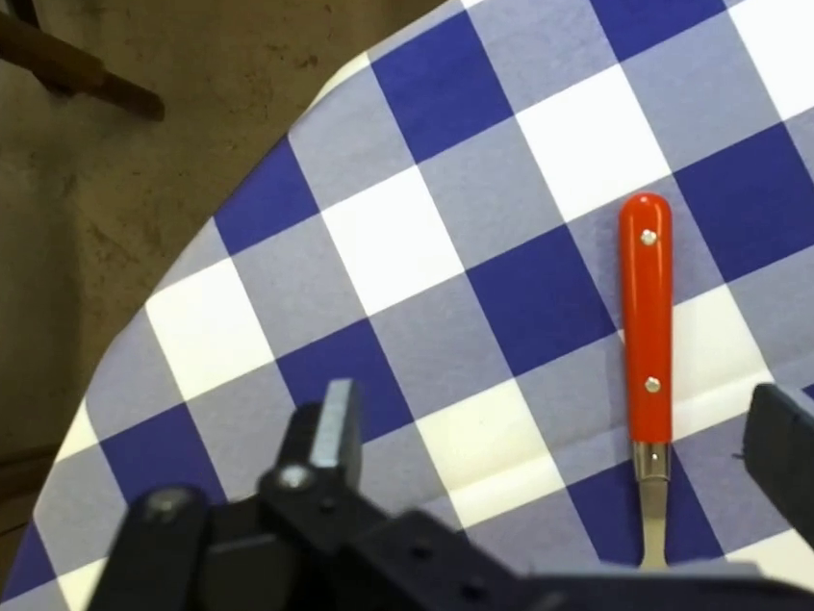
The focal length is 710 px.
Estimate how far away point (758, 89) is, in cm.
24.5
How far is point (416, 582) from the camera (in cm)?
8.6
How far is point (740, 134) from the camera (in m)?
0.25
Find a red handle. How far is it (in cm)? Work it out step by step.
Location: (646, 247)
Edges: (646, 192), (646, 442)
Span in pixels = 442 − 192 = 250 px
Real span ≈ 8.6 cm
Distance = focal length × real span / span in pixels = 710 × 8.6 / 250 = 24.4 cm
